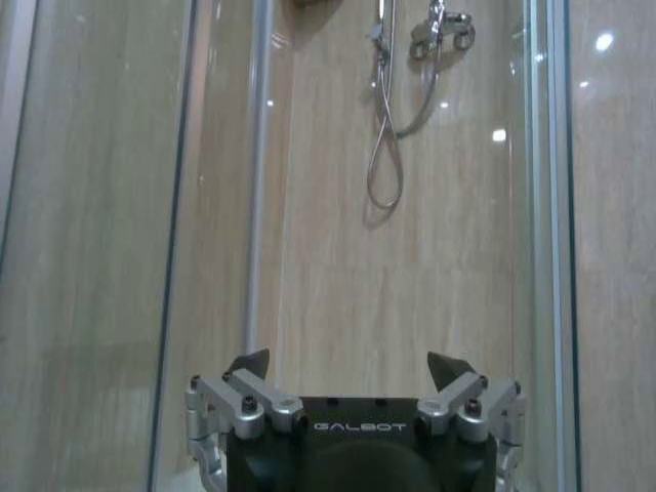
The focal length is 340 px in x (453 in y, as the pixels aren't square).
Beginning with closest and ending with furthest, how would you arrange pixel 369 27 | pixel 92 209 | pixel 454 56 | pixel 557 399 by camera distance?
pixel 557 399, pixel 92 209, pixel 454 56, pixel 369 27

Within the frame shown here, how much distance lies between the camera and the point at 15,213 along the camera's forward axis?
543mm

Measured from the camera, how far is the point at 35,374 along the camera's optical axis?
576mm

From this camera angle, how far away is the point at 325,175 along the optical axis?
1.280 m

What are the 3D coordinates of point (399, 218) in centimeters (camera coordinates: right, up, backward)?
(22.3, 7.9, -115.9)

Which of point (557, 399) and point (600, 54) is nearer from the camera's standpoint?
point (557, 399)

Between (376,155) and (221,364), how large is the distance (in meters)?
0.744

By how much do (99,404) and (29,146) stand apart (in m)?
0.384

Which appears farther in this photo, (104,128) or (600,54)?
(600,54)

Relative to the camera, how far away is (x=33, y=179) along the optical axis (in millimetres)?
566

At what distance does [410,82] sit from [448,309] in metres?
0.620

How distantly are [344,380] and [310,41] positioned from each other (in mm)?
1025

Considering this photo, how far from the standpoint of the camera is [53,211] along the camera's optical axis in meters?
0.605

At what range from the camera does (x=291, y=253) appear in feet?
4.197

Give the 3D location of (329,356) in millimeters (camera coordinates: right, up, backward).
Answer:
(-18, -281, -1176)

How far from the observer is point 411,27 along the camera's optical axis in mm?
1236

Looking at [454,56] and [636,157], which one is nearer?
[636,157]

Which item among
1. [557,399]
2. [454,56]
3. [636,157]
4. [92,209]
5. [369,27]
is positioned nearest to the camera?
[557,399]

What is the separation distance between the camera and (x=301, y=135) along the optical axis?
4.399 ft

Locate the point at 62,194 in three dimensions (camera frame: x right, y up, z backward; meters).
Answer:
(-0.509, 0.077, -0.619)

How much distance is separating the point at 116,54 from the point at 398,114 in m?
0.861

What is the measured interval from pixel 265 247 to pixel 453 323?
66.2cm

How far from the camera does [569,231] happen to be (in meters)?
0.615
